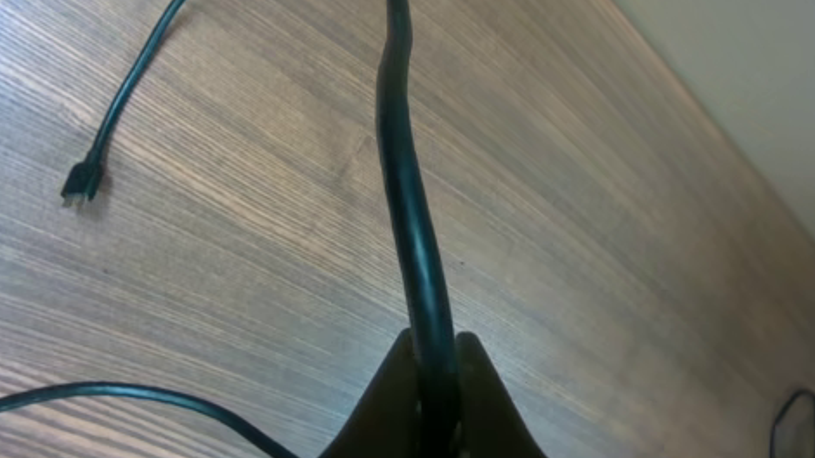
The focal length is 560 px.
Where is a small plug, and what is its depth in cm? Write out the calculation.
Pixel: (85, 176)
Opposite edges: (73, 205), (91, 161)
Size in the image = sqrt((91 - 73)^2 + (205 - 161)^2) = 48 px
Physical size: about 2.6 cm
Depth = focal length * physical size / size in the image = 560 * 2.6 / 48 = 30.3 cm
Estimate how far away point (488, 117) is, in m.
0.48
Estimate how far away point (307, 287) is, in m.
0.39
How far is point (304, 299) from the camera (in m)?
0.39
